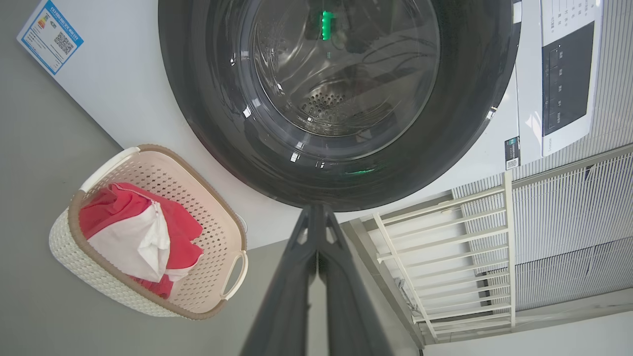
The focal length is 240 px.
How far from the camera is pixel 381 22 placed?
343 millimetres

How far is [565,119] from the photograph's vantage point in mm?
368

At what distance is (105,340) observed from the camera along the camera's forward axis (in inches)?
14.47

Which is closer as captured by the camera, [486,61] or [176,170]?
[486,61]

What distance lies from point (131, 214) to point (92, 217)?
0.06 meters

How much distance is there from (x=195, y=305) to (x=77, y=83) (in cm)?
43.9

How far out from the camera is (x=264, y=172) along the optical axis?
439 millimetres

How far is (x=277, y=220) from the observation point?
541 millimetres

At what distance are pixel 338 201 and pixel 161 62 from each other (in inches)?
14.57

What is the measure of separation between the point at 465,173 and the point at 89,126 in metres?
0.72

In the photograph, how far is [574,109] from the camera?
0.36 metres

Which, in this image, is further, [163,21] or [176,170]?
[176,170]

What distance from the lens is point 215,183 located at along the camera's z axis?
491 mm

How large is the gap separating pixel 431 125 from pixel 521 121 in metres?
0.16

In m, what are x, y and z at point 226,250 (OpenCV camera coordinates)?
(-0.187, 0.161, 0.502)

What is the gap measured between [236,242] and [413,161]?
0.37 metres

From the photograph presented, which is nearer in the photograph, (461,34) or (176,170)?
(461,34)

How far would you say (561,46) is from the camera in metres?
0.31

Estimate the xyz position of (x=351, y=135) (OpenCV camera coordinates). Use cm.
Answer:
(6.5, -6.9, 44.2)

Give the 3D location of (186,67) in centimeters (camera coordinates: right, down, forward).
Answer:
(-18.3, -15.0, 33.7)

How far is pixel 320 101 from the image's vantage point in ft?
1.40
